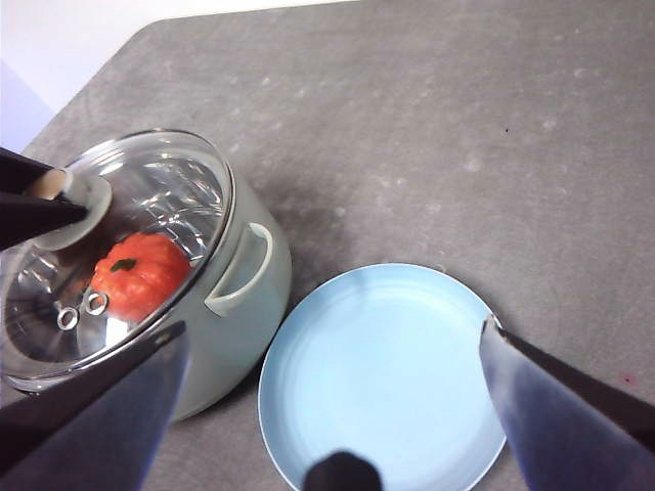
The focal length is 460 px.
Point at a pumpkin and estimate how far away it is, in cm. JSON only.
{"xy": [138, 274], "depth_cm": 37.7}
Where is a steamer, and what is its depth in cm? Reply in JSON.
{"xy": [230, 327], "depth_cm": 34.7}
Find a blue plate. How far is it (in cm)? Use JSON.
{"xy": [379, 369], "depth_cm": 38.0}
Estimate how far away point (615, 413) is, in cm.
8.3
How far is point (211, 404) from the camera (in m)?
0.412
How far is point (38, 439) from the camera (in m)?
0.072
